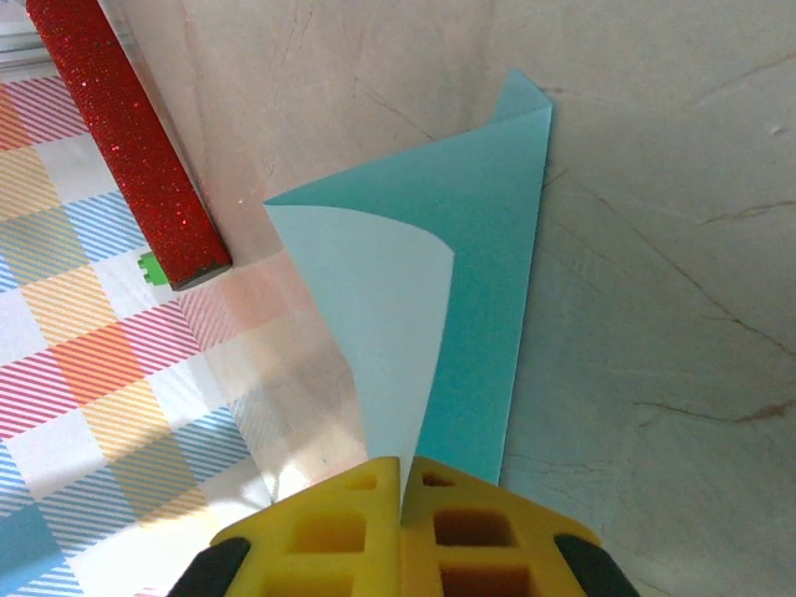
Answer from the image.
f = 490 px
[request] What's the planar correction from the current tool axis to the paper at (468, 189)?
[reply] 1.3 centimetres right, 5.0 centimetres up
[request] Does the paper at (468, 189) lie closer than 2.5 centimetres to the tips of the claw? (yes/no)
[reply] no
